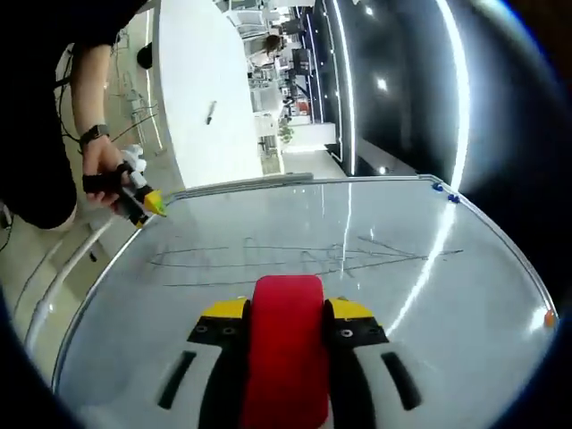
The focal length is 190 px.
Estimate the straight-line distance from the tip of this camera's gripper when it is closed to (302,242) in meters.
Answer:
0.075

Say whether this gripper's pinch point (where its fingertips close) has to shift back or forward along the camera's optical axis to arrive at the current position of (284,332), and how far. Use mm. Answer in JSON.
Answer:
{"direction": "back", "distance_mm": 40}

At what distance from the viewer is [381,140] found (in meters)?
2.917

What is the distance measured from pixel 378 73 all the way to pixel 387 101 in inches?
23.50

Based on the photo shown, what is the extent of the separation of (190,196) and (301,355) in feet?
1.157

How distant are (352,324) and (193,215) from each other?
0.273m

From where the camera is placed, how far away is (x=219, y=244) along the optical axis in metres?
0.205

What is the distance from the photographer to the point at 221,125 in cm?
68.9

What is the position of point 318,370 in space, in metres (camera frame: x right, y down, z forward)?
(0.015, 0.075, 0.069)

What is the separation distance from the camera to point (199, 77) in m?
0.463

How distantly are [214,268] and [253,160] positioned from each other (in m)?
1.217

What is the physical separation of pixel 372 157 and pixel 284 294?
390.2 centimetres

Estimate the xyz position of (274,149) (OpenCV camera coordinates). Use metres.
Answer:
(-0.256, -1.416, 3.772)

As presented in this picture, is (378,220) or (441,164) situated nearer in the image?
(378,220)

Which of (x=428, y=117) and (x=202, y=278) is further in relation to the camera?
(x=428, y=117)

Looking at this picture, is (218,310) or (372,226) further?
(372,226)

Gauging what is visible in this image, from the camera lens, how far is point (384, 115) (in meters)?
2.579

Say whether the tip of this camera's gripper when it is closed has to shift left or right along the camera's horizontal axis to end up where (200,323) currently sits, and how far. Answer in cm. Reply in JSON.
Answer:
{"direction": "left", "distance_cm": 5.5}

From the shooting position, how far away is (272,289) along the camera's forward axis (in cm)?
11.4

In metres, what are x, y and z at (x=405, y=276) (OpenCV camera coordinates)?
(0.107, 0.054, 0.139)

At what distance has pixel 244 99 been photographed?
41.88 inches

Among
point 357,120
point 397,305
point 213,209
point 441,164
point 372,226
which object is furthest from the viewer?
point 357,120

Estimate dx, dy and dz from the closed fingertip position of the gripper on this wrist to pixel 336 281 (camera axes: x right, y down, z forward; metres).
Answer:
(0.030, -0.001, 0.021)

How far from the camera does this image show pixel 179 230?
0.240 m

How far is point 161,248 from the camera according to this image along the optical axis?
0.205 metres

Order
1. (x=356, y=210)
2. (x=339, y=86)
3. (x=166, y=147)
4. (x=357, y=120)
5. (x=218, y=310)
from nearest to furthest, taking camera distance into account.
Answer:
(x=218, y=310) < (x=356, y=210) < (x=166, y=147) < (x=357, y=120) < (x=339, y=86)

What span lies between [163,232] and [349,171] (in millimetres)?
4804
